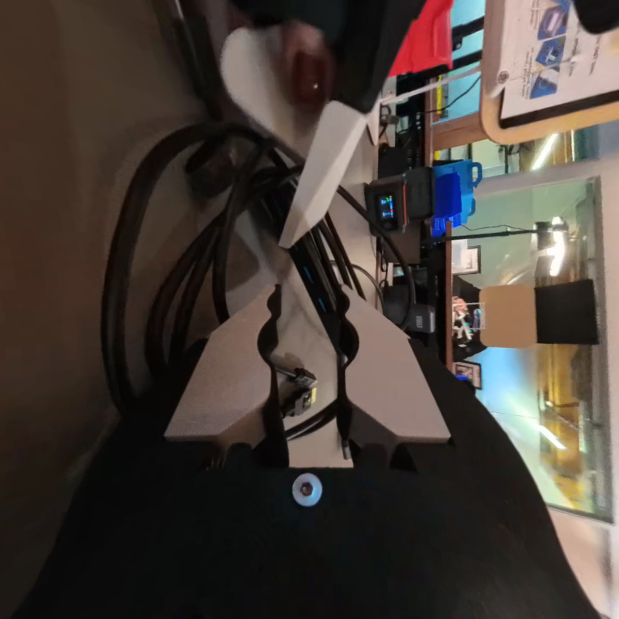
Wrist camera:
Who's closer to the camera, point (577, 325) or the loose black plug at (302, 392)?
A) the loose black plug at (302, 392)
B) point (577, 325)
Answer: A) the loose black plug at (302, 392)
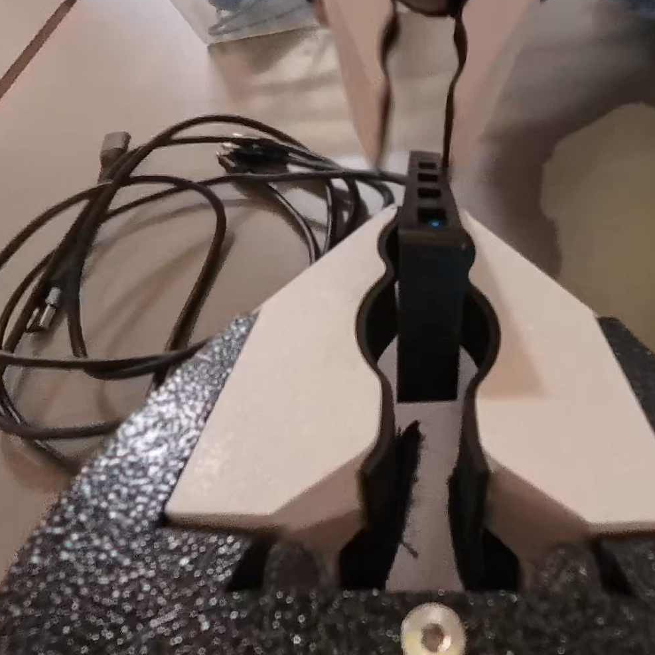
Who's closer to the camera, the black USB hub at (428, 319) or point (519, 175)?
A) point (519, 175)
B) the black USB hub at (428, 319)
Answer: B) the black USB hub at (428, 319)
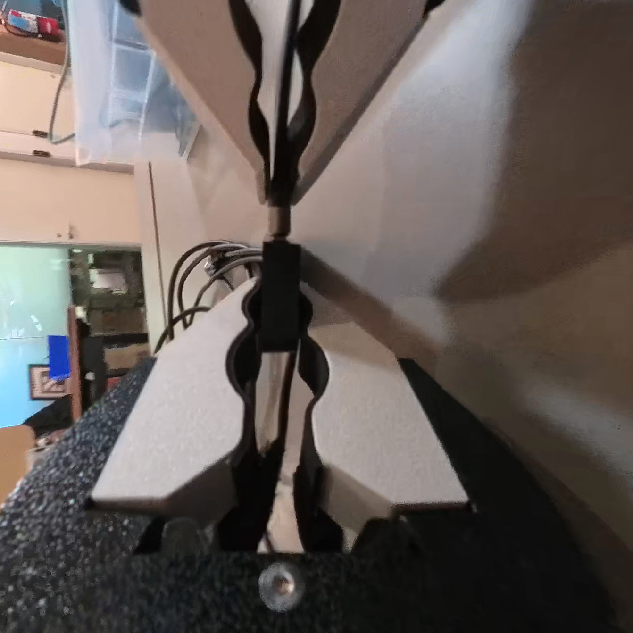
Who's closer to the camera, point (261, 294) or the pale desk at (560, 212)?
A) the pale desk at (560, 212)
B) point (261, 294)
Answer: A) the pale desk at (560, 212)
